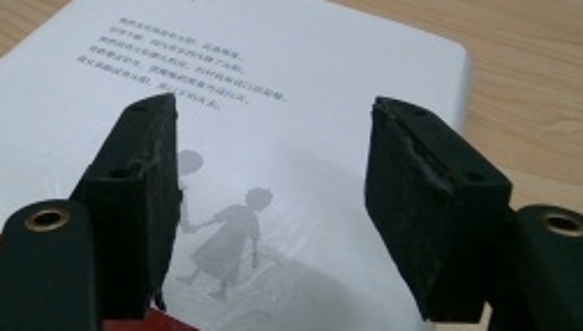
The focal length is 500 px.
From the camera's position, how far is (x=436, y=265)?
0.078 meters

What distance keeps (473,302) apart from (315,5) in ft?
0.479

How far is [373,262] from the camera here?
12.9cm

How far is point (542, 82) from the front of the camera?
25.1 cm

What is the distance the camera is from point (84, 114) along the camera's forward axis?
145mm

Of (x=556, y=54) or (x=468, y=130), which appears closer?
(x=468, y=130)

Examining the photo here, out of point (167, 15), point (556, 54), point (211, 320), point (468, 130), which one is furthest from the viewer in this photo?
point (556, 54)

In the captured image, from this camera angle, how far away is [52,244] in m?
0.062

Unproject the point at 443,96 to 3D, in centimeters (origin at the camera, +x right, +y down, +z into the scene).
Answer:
(5.1, -2.4, 17.5)

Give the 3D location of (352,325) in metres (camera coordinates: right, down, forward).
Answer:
(0.013, 0.035, 0.118)

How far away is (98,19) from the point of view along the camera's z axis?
0.576 feet

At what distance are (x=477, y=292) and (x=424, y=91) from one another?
10.7cm

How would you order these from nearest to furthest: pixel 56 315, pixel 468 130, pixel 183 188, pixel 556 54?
pixel 56 315 → pixel 183 188 → pixel 468 130 → pixel 556 54

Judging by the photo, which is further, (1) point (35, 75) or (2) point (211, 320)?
(1) point (35, 75)

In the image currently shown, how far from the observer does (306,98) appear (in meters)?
0.164

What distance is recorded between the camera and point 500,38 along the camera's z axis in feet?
0.890

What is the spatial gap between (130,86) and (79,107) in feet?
0.058

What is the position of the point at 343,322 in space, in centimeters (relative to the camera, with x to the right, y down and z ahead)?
(1.1, 3.5, 11.8)

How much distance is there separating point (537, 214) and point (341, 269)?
6.0cm

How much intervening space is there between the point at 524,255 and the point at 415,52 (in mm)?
132

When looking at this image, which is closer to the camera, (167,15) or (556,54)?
(167,15)

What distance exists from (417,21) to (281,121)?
14.9 centimetres

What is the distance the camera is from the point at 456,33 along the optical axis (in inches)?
10.59
